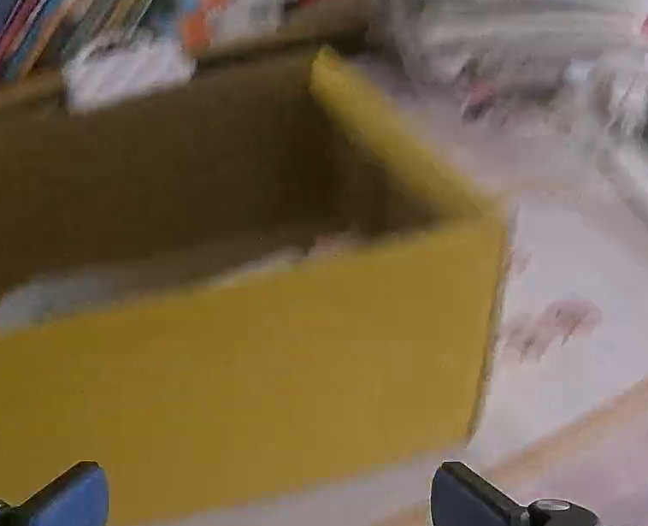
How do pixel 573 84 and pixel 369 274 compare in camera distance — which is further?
pixel 573 84

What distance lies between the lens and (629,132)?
19.73 inches

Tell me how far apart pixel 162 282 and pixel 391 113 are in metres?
0.18

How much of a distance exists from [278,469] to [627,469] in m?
0.16

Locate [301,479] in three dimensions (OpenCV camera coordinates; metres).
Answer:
(-0.008, 0.087, 0.249)

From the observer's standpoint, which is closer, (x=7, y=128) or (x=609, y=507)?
(x=609, y=507)

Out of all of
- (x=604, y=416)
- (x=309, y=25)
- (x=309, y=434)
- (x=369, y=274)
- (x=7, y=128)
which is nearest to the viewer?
(x=369, y=274)

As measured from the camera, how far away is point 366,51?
741 millimetres

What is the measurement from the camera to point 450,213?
0.24 meters

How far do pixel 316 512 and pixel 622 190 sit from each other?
0.35m

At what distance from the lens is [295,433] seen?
0.23 m

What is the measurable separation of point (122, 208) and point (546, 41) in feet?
1.45

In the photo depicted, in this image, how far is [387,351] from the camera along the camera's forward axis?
222mm

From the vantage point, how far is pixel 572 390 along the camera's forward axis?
29.6cm

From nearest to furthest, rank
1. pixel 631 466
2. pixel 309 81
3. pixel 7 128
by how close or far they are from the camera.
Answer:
1. pixel 631 466
2. pixel 7 128
3. pixel 309 81

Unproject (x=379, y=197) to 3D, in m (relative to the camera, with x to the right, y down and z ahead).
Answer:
(0.028, -0.032, 0.316)

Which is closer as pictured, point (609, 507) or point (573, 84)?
point (609, 507)

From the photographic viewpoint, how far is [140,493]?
226mm

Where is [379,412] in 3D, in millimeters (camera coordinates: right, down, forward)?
(21, 57, 240)

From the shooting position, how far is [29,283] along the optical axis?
38.7 cm

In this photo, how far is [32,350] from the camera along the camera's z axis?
176 mm

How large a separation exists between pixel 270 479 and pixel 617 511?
0.495ft

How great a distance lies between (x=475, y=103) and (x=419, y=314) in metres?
0.42
